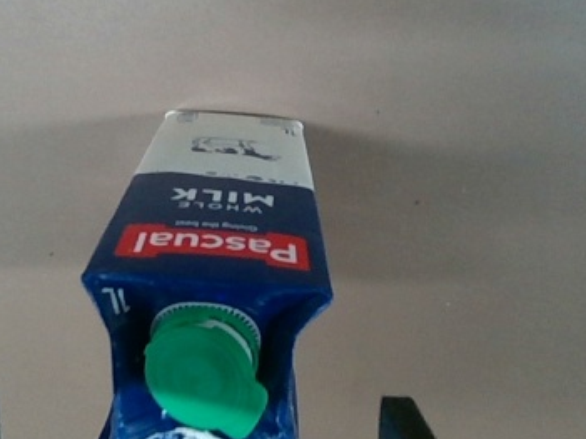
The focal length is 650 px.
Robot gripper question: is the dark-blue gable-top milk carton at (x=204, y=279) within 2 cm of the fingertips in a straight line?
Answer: No.
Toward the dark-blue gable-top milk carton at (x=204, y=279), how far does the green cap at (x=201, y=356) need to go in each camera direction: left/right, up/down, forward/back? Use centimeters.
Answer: 0.1 cm right, then 1.9 cm up, then 0.9 cm forward.
